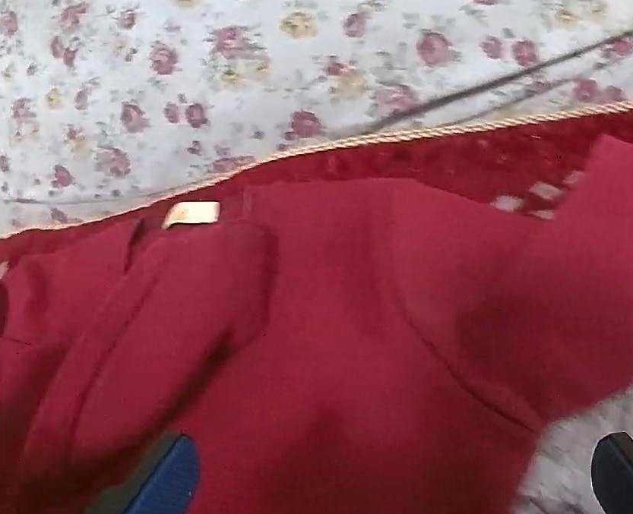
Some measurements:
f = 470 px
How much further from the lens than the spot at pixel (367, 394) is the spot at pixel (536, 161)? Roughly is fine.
Approx. 11 cm

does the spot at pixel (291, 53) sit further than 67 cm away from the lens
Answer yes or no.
No

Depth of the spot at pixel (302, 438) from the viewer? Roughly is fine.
Approx. 17 cm

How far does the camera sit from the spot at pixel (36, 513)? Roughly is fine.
Approx. 18 cm

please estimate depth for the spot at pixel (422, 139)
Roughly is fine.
Approx. 33 cm

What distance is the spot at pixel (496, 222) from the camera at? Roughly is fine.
Approx. 23 cm

